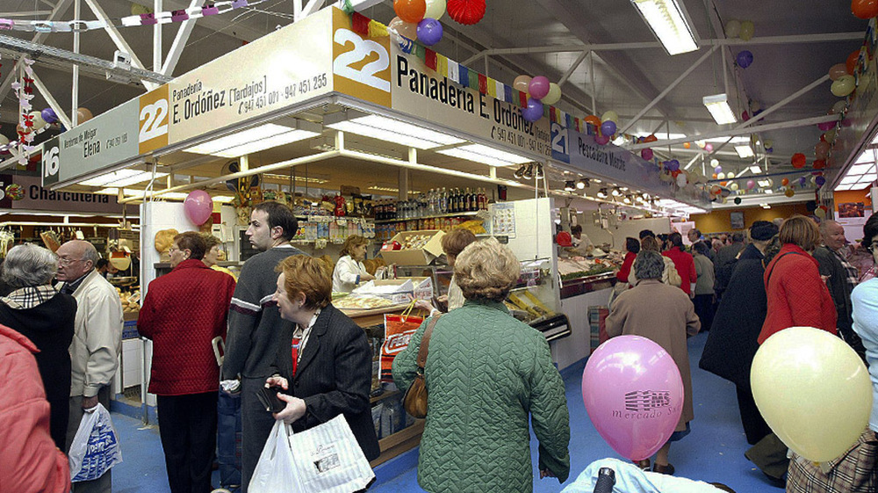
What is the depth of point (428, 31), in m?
3.936
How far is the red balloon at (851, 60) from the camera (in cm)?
667.2
